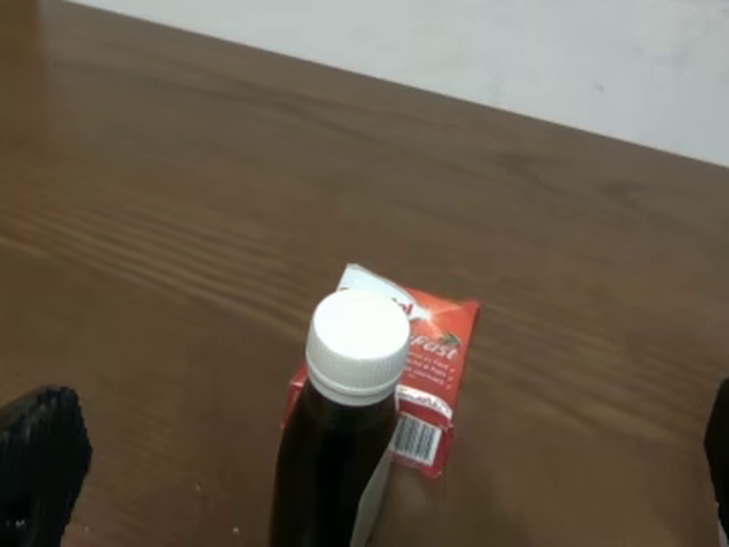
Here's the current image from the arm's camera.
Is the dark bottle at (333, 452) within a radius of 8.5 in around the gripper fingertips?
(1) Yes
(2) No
(1) Yes

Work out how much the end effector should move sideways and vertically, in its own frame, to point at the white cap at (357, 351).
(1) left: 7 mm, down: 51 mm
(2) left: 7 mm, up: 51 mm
(1) left: 7 mm, down: 51 mm

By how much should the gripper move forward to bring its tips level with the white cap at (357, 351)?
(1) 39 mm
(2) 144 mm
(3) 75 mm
(3) 75 mm

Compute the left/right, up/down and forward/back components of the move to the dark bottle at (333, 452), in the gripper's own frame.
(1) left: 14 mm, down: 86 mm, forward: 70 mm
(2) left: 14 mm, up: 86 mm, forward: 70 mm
(1) left: 14 mm, down: 86 mm, forward: 70 mm

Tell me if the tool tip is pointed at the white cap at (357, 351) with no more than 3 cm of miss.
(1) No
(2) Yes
(1) No

